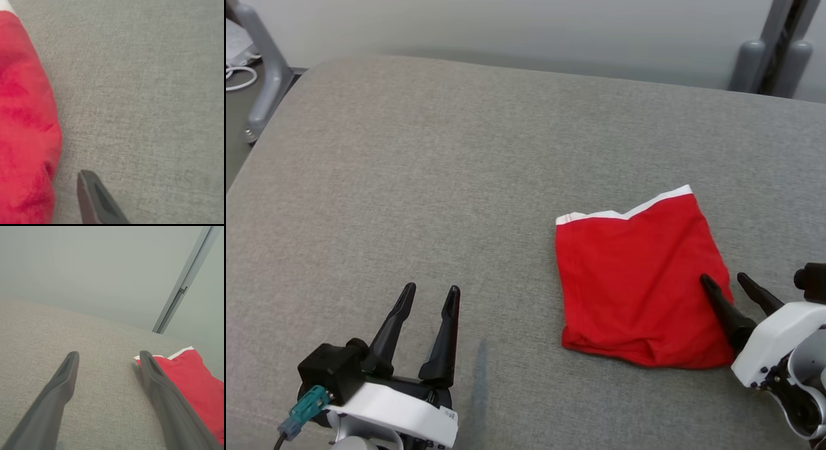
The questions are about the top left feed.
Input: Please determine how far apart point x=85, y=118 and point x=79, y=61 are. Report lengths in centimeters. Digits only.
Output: 4.6
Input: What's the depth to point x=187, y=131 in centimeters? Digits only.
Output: 13.4
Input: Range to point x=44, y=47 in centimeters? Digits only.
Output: 19.2
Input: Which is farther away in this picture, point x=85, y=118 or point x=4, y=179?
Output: point x=85, y=118
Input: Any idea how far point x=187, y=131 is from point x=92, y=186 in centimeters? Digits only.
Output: 5.5
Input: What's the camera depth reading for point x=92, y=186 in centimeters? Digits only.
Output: 9.6
